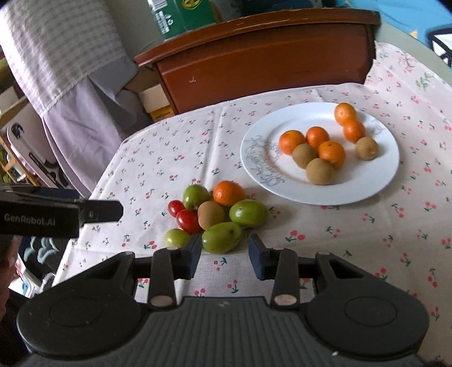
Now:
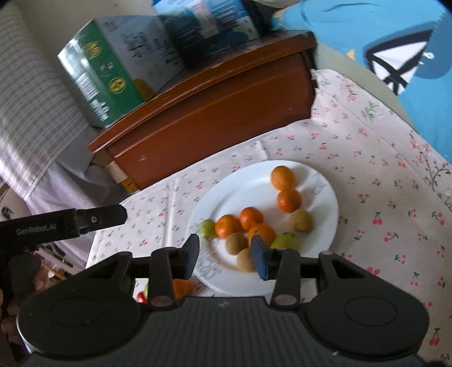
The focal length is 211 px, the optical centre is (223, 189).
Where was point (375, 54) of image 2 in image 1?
[436, 36]
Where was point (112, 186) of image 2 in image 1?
[140, 115]
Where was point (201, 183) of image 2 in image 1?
[253, 112]
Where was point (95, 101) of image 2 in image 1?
[161, 12]
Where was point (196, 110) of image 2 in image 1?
[263, 44]
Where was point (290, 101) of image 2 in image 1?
[348, 63]
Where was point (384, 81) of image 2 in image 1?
[441, 57]
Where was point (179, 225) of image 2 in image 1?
[228, 142]
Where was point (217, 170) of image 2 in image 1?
[271, 104]
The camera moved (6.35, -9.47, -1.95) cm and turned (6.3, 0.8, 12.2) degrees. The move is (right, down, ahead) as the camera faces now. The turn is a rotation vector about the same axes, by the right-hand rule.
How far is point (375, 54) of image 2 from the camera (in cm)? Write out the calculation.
Match in image 1: (436, 36)
Lens distortion: too large to triangulate
Depth ~ 14.2 cm
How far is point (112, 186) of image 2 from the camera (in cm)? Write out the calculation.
Match in image 1: (140, 115)
Lens distortion: too large to triangulate
Depth ~ 62.9 cm
